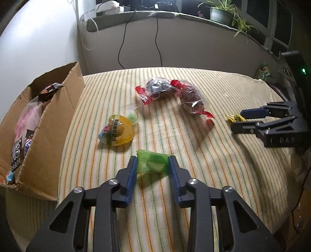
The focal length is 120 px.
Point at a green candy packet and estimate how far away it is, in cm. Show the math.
Position in the image: (151, 164)
Endpoints: (152, 173), (153, 152)
Size in pixels = sqrt((153 - 152)**2 + (173 - 152)**2) = 21 px
Physical size ~ 2.1 cm
Distance from the camera = focal length * physical size / size in pixels = 120 * 2.1 / 21 = 12.0 cm
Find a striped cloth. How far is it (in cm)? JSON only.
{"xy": [194, 155], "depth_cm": 13.3}
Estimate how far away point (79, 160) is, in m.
0.12
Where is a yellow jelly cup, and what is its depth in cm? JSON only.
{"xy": [119, 132], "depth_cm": 13.7}
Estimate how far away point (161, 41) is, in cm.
45.4
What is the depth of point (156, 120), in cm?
16.6
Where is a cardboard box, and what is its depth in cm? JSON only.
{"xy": [56, 124], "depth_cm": 11.5}
